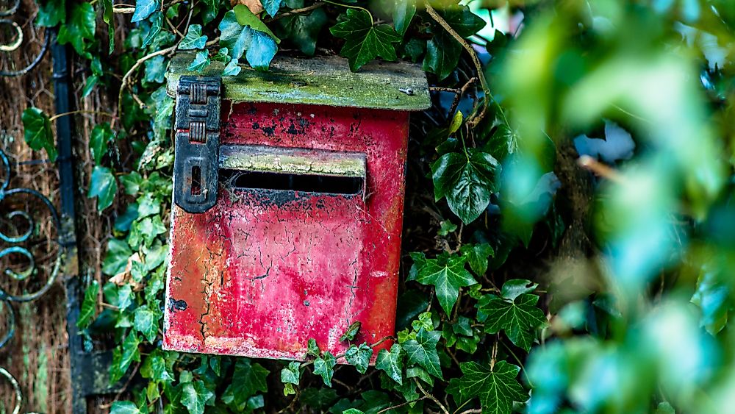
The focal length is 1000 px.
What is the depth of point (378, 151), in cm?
108.1
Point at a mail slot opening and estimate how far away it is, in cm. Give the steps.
Location: (292, 181)
Opposite edges: (220, 177), (364, 184)
Size in pixels = √((364 - 220)² + (184 - 177)²) = 144 px
True size ≈ 16.5 cm
Depth = focal length × true size / size in pixels = 1000 × 16.5 / 144 = 114.6 cm
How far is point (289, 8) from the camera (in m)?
1.16
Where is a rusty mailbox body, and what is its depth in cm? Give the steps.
Location: (287, 205)
Opposite edges: (242, 355), (331, 57)
Size in pixels = √((331 - 242)² + (355 - 57)²) = 311 px
True size ≈ 33.7 cm
Depth = focal length × true size / size in pixels = 1000 × 33.7 / 311 = 108.4 cm
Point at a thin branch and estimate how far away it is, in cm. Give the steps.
Location: (136, 67)
Opposite edges: (117, 111), (176, 43)
Size in pixels = √((176 - 117)² + (111 - 43)²) = 90 px
True size ≈ 11.5 cm
Depth = focal length × true size / size in pixels = 1000 × 11.5 / 90 = 127.8 cm
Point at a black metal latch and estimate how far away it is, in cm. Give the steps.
Location: (197, 143)
Opposite edges: (194, 211), (200, 77)
Size in pixels = √((200 - 194)² + (211 - 77)²) = 134 px
True size ≈ 14.1 cm
Depth = focal length × true size / size in pixels = 1000 × 14.1 / 134 = 105.2 cm
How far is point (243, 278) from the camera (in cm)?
109.0
